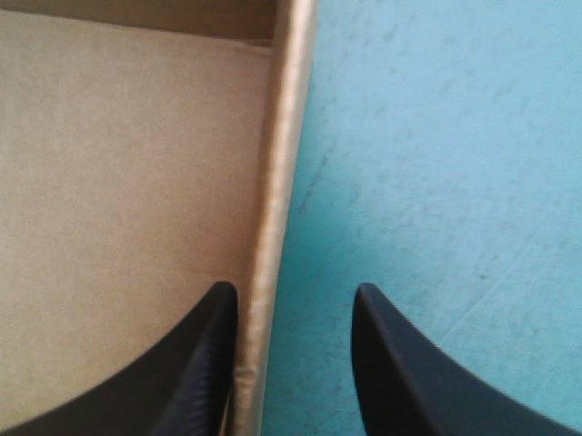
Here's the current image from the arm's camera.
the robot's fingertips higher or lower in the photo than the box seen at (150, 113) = lower
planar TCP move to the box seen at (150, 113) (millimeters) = 56 to the left, then 41 up
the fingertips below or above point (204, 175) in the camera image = below
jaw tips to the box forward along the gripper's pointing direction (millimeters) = 74
